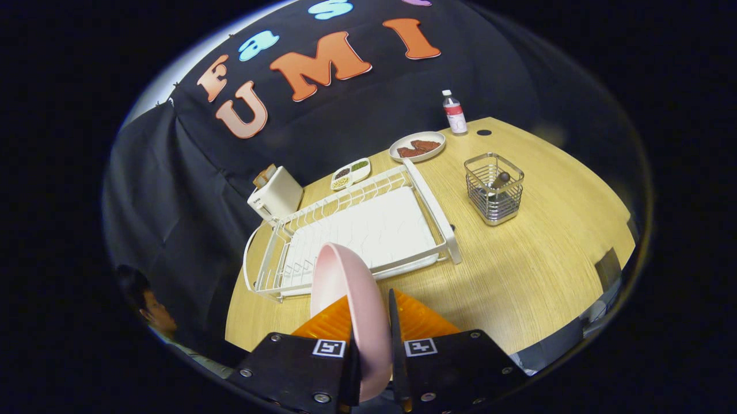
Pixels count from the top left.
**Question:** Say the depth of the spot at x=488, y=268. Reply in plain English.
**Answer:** Maybe 22.9 cm.

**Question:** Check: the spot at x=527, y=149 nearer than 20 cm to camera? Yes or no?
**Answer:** No

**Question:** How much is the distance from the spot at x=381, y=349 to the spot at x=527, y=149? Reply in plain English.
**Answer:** It's about 61.2 cm.

